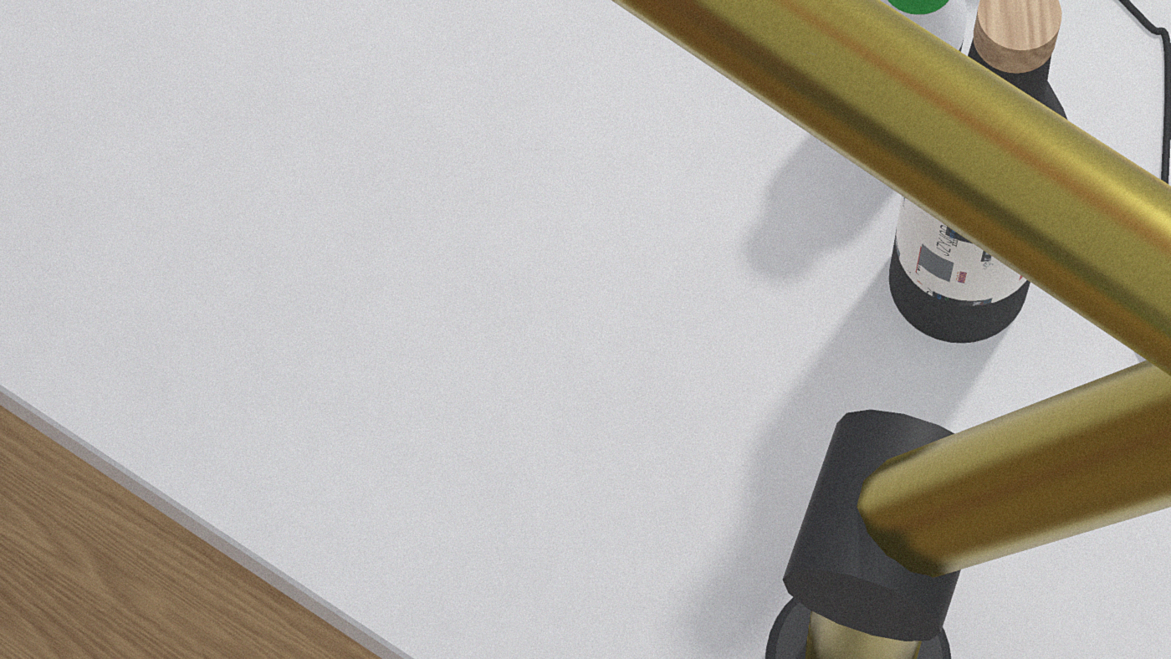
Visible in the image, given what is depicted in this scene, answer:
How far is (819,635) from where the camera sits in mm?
1064

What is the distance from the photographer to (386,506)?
3.909 feet

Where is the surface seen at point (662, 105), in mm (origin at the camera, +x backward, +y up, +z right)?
(-1263, 100, 34)

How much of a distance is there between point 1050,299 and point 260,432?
0.343 meters

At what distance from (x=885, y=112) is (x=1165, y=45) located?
0.501m

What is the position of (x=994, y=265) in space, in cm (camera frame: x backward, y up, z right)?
(-114.1, 2.6, 16.4)

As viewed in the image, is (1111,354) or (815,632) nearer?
(815,632)

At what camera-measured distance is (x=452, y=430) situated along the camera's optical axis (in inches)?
47.41

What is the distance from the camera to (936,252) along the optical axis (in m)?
1.143

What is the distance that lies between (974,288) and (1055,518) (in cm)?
31.0

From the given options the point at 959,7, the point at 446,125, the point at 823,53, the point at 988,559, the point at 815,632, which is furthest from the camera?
the point at 446,125

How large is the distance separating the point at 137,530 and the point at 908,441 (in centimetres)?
124.6

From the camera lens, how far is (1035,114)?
79.2cm

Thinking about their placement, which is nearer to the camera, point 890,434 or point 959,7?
point 890,434

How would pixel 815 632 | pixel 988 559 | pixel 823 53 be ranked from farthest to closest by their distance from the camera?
pixel 815 632 → pixel 988 559 → pixel 823 53

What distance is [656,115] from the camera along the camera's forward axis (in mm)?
1261

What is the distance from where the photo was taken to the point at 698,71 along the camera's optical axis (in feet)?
4.165

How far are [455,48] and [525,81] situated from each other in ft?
0.118

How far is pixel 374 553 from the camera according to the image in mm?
1183

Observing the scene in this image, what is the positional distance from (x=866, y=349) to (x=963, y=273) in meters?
0.079

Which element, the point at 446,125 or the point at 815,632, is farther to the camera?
the point at 446,125

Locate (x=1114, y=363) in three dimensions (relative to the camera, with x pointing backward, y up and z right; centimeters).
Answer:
(-120.9, -1.4, 22.5)

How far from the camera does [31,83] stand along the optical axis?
127.6cm
